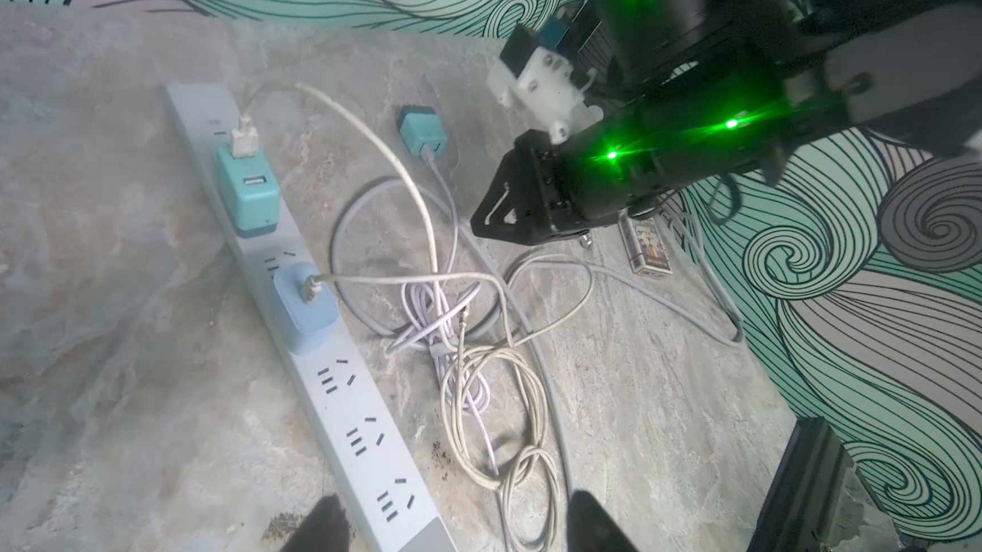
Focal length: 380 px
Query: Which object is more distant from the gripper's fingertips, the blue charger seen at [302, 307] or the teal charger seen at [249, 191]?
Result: the teal charger
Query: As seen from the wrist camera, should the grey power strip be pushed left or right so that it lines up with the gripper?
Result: right
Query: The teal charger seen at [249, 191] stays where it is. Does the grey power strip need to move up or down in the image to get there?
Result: up
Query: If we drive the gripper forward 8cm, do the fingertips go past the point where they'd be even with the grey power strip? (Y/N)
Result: N
